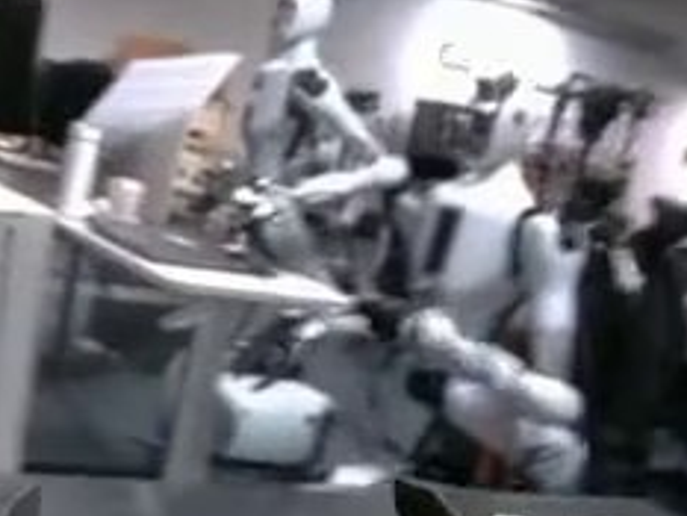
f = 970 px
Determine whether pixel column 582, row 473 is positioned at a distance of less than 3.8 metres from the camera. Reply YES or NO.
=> YES
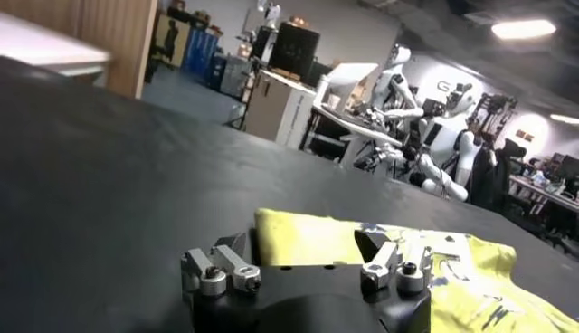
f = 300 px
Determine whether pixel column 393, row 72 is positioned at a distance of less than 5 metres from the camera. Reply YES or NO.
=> YES
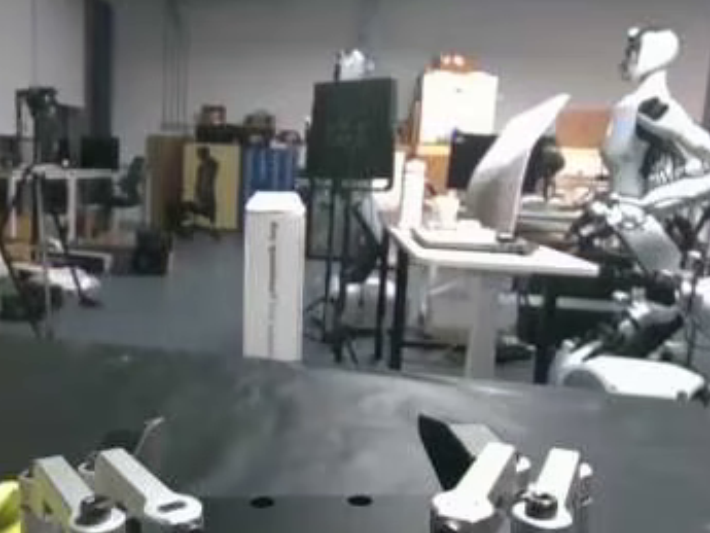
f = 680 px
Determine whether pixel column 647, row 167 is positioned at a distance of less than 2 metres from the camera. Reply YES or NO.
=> NO
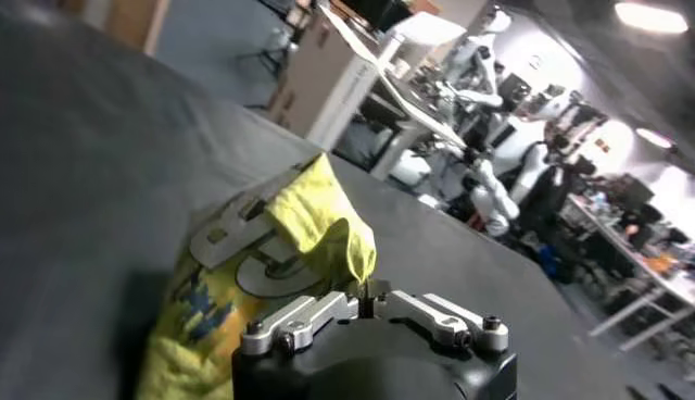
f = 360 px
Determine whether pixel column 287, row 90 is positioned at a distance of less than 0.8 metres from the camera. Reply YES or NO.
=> NO
